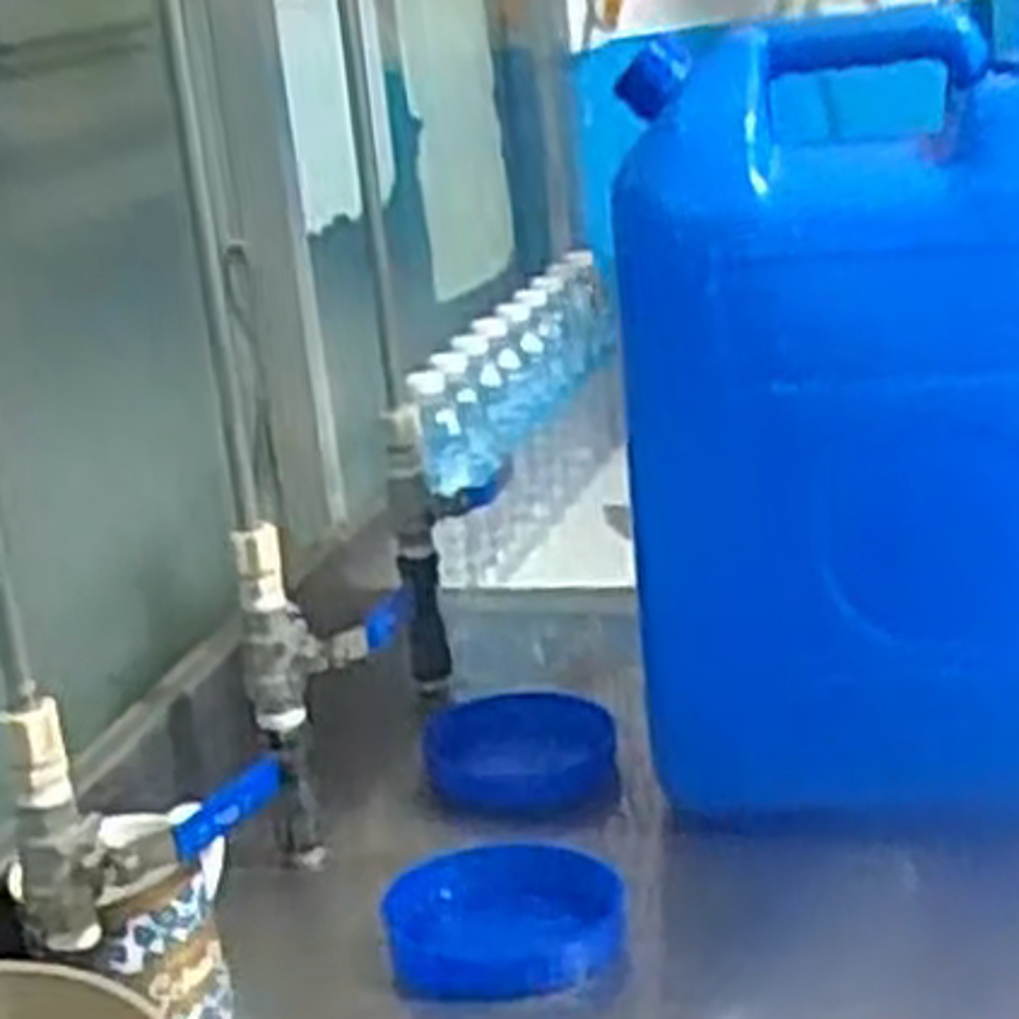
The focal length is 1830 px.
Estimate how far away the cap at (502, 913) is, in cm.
93.9
